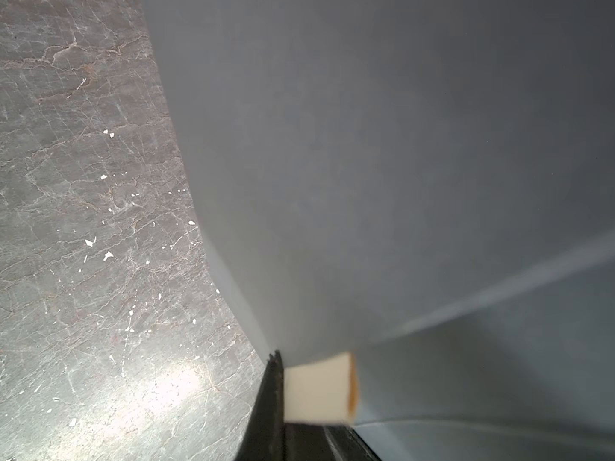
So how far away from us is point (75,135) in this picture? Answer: It's about 31 cm away.
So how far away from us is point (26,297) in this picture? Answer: It's about 28 cm away.
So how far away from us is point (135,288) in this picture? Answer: It's about 35 cm away.
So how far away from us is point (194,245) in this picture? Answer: It's about 41 cm away.
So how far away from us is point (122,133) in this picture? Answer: It's about 35 cm away.
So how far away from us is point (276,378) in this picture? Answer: It's about 8 cm away.
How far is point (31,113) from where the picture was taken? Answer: The camera is 28 cm from point (31,113).
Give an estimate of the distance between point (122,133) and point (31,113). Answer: It comes to 9 cm.
